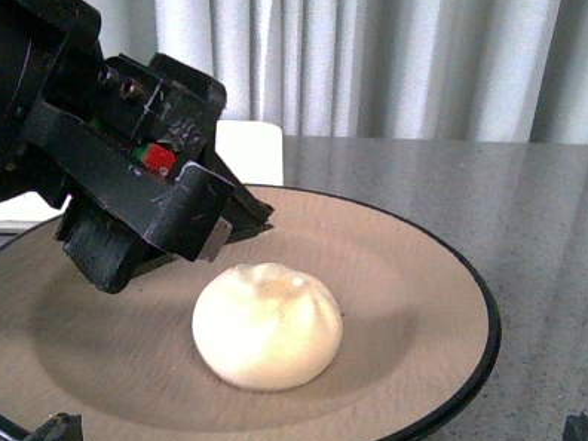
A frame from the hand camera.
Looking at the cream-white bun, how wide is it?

5.8 centimetres

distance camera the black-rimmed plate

26.1 centimetres

